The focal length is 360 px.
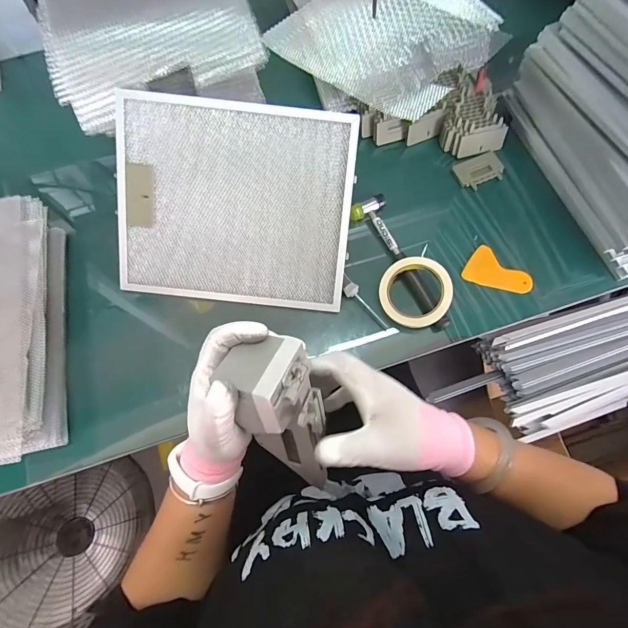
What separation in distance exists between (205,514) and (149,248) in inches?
15.00

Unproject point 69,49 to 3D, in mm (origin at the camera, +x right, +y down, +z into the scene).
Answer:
(-341, -368, 500)

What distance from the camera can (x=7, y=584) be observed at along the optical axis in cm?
76.0

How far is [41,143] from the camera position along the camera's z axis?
799mm

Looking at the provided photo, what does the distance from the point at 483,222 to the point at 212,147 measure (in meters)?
0.586

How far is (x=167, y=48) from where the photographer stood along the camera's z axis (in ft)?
1.628

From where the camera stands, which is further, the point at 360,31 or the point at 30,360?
the point at 360,31

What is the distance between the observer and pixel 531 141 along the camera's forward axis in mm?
616

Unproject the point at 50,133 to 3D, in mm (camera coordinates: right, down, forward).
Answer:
(-592, -405, 806)

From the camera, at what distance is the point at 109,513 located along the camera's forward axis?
3.002 feet

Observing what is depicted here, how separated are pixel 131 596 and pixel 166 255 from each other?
41.2cm

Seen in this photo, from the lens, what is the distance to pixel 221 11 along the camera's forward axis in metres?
0.495

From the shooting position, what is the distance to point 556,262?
64.3cm

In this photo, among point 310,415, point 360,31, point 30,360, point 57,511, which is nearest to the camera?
point 310,415

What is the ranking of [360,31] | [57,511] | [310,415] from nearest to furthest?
[310,415]
[360,31]
[57,511]

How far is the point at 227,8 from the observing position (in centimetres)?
49.3

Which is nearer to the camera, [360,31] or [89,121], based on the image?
[89,121]

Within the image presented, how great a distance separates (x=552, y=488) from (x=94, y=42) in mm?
779

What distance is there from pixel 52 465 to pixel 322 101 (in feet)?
2.428

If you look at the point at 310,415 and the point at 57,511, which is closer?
the point at 310,415

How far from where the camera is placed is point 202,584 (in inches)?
13.59

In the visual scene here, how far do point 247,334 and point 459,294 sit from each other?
2.724 ft

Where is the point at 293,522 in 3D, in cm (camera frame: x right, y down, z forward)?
(-1.6, 16.9, 29.2)
